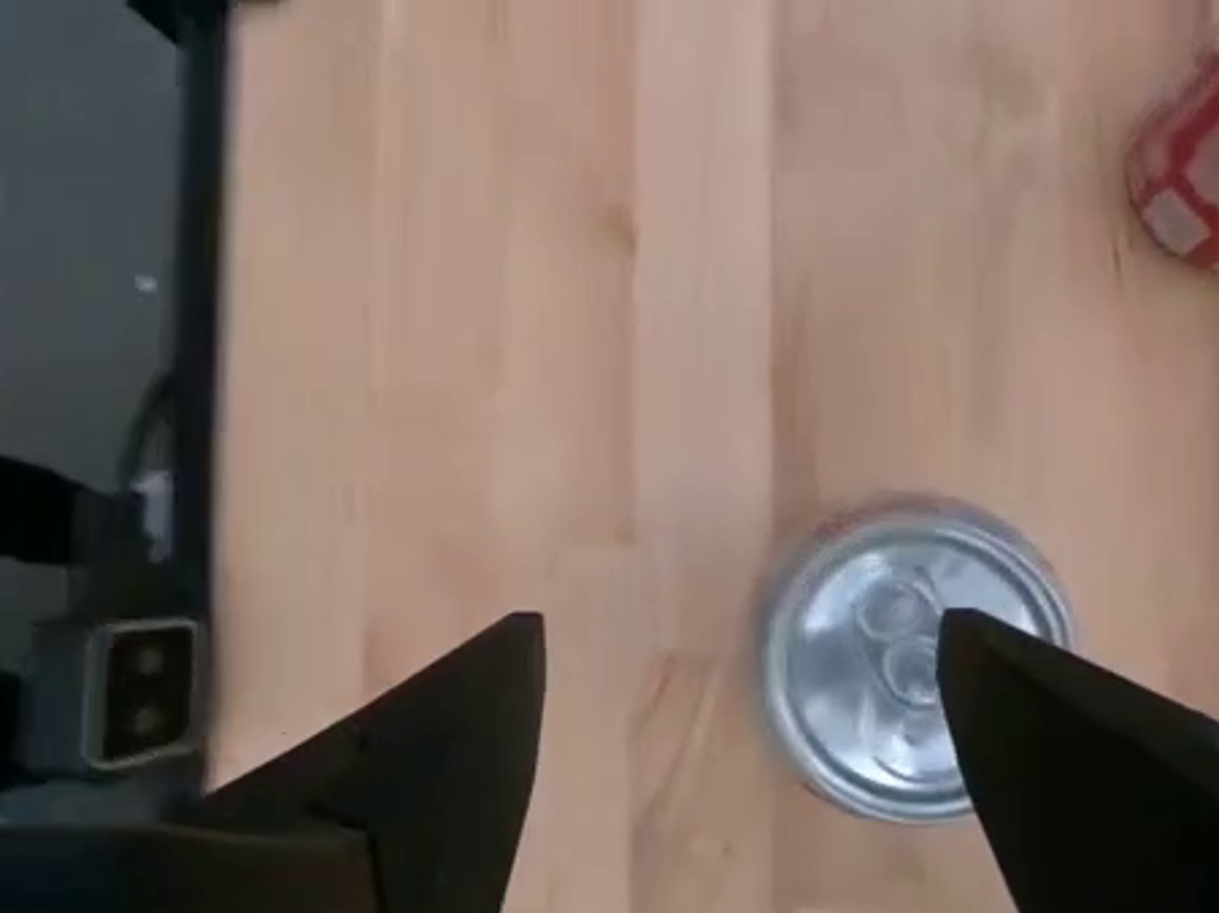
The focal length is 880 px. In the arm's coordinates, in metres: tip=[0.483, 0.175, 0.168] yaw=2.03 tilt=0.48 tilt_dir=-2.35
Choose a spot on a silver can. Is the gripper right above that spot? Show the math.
Silver can: at (917, 657)
Going straight down, the gripper lands at: (773, 620)
Error right in the picture: about 0.025 m
Error up in the picture: about -0.007 m
Picture right, in the arm's axes = (cos(yaw), sin(yaw)) = (cos(2.03), sin(2.03)) = (-0.443, 0.896)
Picture up, in the arm's axes = (-sin(yaw), cos(yaw)) = (-0.896, -0.443)
Move = error right * picture right + error up * picture up = 0.025 * (-0.443, 0.896) + (-0.007) * (-0.896, -0.443) = (-0.005, 0.026) m
New position = tip + move = (0.483, 0.175) + (-0.005, 0.026) = (0.478, 0.201) m
Length of the move = sqrt((-0.005)^2 + 0.026^2) = 0.026 m
Lined up (within 0.02 m)? 0.026 >= 0.02, so no
